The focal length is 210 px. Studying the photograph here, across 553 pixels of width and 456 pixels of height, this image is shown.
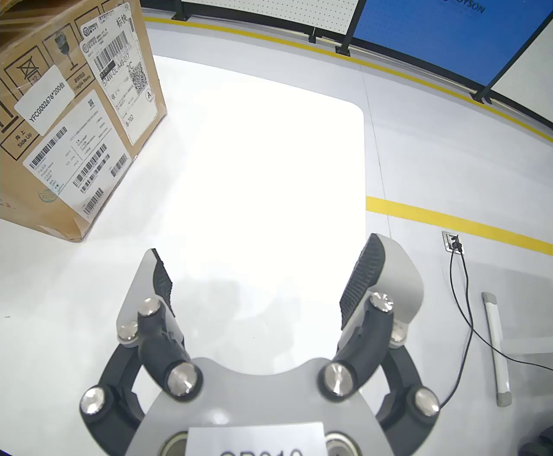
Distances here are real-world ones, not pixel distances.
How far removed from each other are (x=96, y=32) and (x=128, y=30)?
47 mm

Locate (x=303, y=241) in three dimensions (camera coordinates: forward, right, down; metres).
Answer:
(0.259, 0.042, 0.022)

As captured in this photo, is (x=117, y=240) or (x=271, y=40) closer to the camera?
(x=117, y=240)

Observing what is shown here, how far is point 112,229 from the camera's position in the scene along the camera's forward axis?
23.6 cm

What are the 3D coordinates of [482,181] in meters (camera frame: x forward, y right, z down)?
(1.319, 1.449, -0.291)

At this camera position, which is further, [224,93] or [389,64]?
[389,64]

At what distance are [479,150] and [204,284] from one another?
218.3 centimetres

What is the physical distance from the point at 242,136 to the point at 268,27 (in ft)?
7.19

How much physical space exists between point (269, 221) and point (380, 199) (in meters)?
1.04

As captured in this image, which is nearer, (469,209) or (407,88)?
(469,209)

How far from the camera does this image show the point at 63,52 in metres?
0.15

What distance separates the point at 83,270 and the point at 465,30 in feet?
9.20

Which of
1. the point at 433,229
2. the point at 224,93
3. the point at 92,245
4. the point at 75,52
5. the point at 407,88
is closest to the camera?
the point at 75,52

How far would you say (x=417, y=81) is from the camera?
5.817 ft

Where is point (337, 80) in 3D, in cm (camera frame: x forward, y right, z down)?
(157.5, 52.6, -111.0)

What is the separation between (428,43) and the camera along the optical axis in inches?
65.24

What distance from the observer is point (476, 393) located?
72.1cm

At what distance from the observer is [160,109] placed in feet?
1.01

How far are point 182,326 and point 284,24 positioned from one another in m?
2.41

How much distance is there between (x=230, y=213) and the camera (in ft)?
0.87

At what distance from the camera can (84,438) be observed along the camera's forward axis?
0.506ft

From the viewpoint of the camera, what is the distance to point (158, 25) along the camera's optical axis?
64.49 inches

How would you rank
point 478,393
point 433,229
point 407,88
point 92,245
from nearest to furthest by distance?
point 92,245
point 478,393
point 433,229
point 407,88
